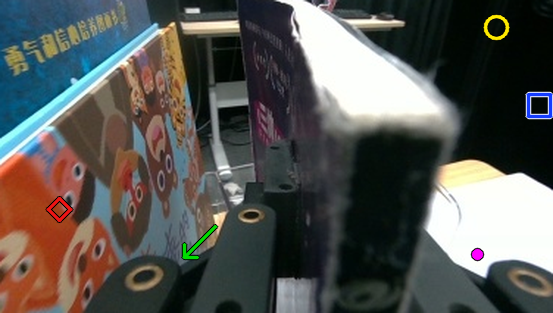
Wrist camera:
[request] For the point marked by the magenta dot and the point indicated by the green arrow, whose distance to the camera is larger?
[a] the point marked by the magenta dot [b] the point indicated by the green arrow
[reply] [a] the point marked by the magenta dot
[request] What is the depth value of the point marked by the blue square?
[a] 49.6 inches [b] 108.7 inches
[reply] [a] 49.6 inches
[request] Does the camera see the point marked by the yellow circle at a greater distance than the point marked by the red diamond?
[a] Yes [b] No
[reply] [a] Yes
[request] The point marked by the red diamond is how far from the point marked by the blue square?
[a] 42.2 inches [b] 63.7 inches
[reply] [b] 63.7 inches
